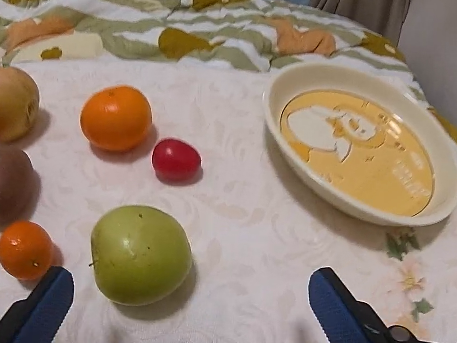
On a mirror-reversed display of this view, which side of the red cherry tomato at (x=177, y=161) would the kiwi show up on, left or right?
Right.
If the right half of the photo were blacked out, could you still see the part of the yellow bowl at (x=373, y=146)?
No.
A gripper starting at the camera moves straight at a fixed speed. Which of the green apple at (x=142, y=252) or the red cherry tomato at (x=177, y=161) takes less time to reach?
The green apple.
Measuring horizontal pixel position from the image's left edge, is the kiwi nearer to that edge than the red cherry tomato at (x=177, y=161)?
Yes.
